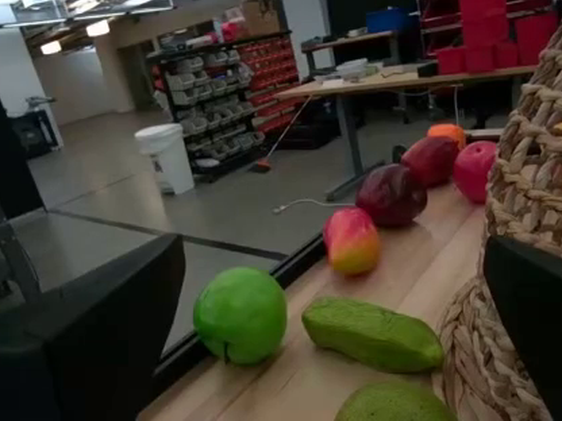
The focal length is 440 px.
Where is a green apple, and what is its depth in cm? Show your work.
Pixel: (239, 311)
Opposite edges: (239, 267), (239, 363)
Span in the image = 363 - 267 = 96 px
Real span ≈ 8.0 cm
Distance from the camera = focal length * real span / span in the image = 440 * 8.0 / 96 = 36.7 cm
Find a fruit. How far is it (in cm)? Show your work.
Pixel: (387, 339)
Opposite edges: (364, 363), (382, 308)
Span in the image = sqrt((382 - 364)^2 + (363 - 308)^2) = 58 px
Real span ≈ 4.5 cm
Distance from the camera = focal length * real span / span in the image = 440 * 4.5 / 58 = 34.1 cm
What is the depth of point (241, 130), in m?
4.429
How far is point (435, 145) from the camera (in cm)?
67.5
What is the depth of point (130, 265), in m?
0.084
